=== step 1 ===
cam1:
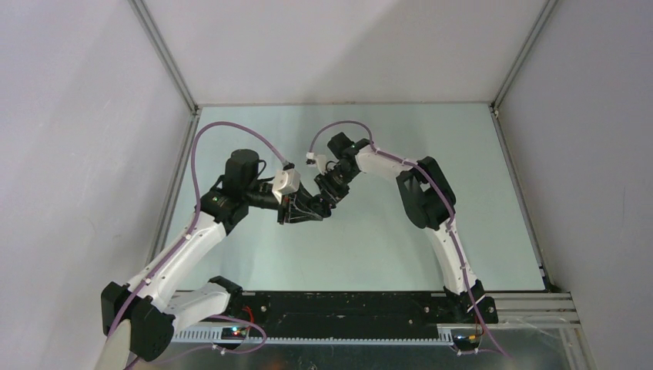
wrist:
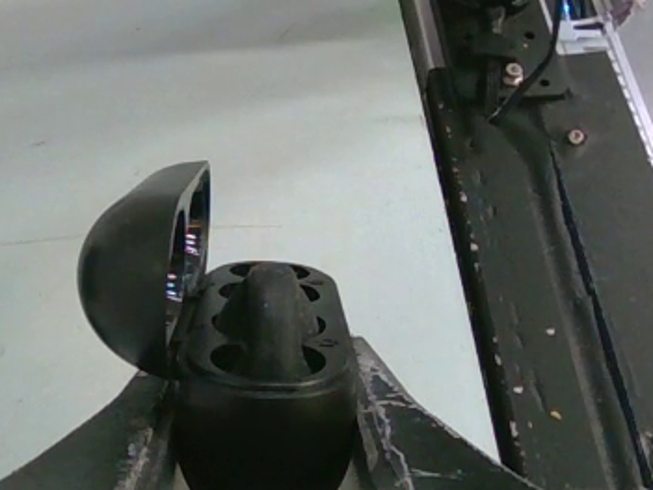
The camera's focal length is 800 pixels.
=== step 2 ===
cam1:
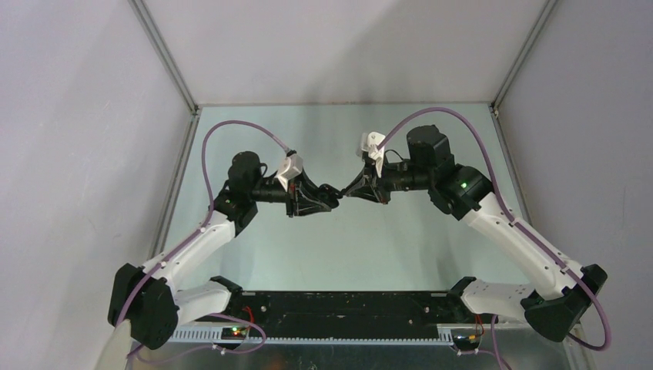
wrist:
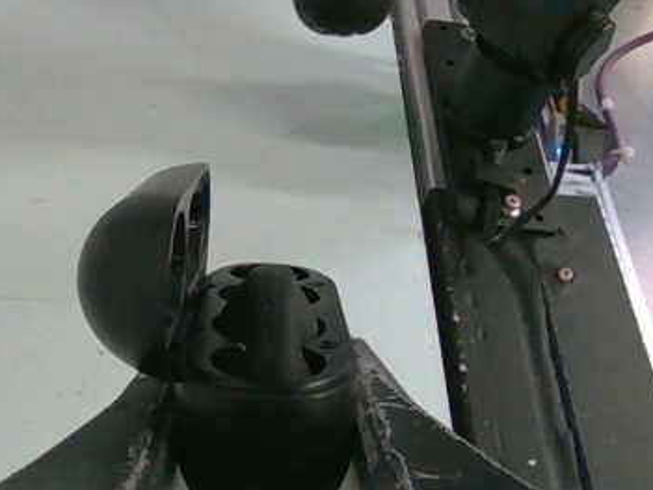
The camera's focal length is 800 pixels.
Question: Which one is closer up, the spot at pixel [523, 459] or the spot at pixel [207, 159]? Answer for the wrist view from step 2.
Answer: The spot at pixel [523, 459].

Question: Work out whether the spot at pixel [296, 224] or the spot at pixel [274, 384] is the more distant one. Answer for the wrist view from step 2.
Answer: The spot at pixel [296, 224].

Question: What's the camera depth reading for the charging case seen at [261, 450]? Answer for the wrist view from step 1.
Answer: 4.4 in.

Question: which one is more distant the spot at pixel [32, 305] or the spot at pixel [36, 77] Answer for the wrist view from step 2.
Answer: The spot at pixel [36, 77].

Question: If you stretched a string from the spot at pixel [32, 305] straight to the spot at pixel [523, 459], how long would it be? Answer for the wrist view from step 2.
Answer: 10.5 in.

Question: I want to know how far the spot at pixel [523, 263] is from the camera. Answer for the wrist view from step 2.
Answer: 19.6 in.

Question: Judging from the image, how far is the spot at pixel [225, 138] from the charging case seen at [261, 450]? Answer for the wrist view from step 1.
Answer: 14.9 in.

